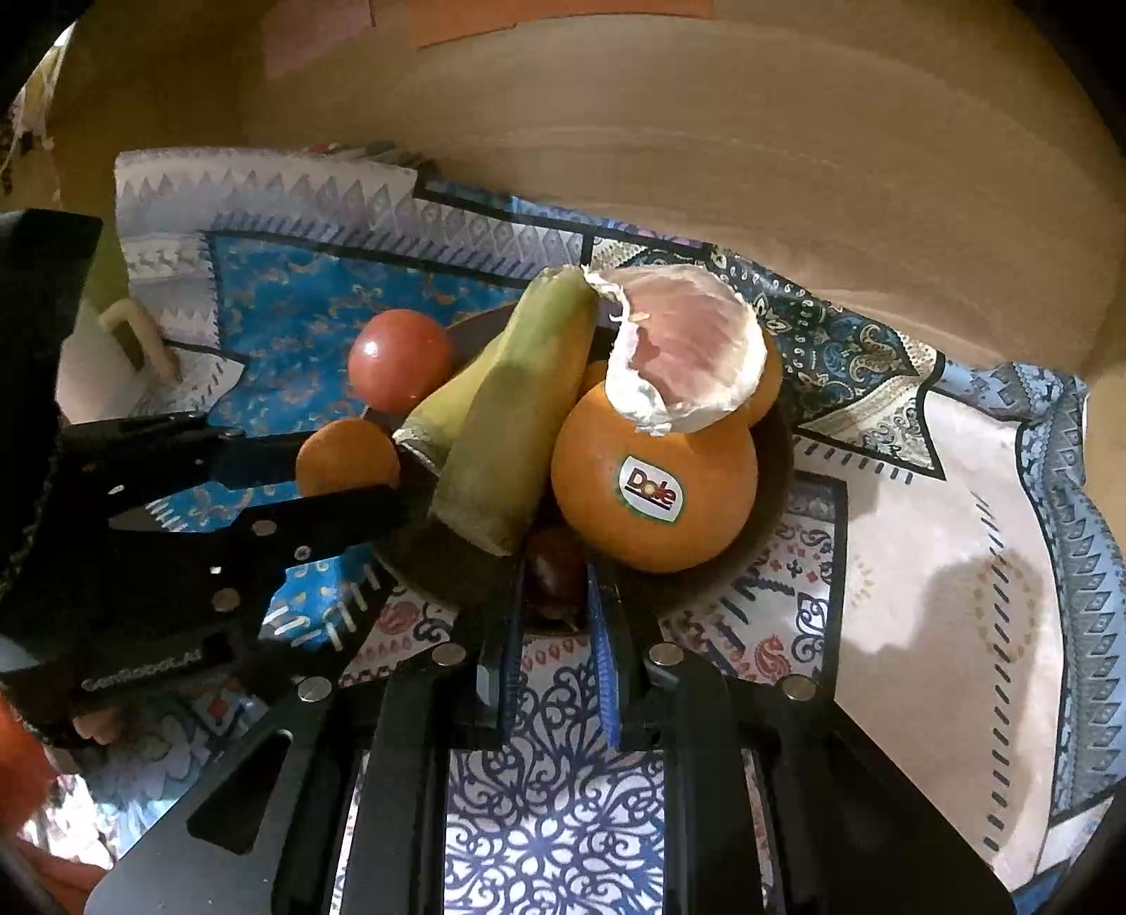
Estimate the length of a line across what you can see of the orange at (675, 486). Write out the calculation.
Actual size ≈ 6.3 cm
Edge pixels: (552, 463), (753, 502)
Apparent size = sqrt((753 - 552)^2 + (502 - 463)^2) = 205 px
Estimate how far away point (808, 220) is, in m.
0.194
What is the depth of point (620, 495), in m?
0.114
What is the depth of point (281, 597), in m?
0.156
